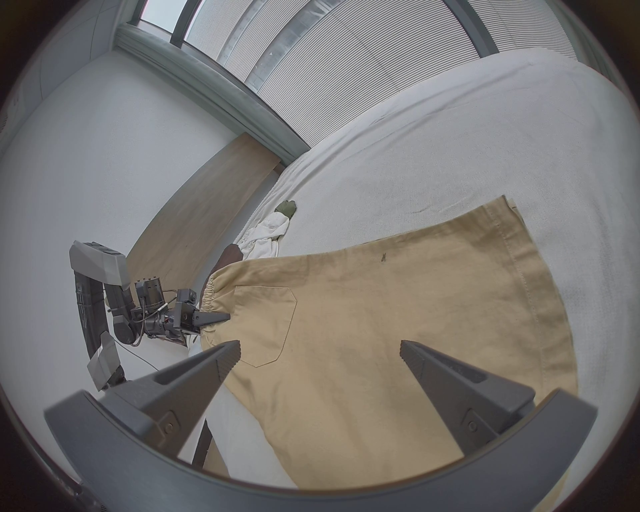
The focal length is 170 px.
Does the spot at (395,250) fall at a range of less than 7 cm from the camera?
no
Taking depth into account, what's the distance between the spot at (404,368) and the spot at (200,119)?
The distance is about 175.5 cm.
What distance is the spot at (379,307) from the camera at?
Close to 14.8 cm.
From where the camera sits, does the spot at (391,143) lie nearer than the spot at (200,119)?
yes
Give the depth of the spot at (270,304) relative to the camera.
Depth: 25.8 cm.
